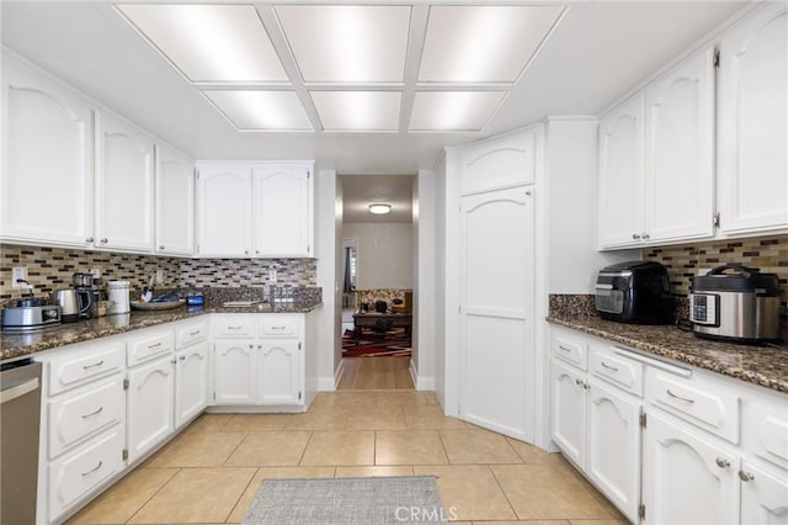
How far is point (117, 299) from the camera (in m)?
2.541
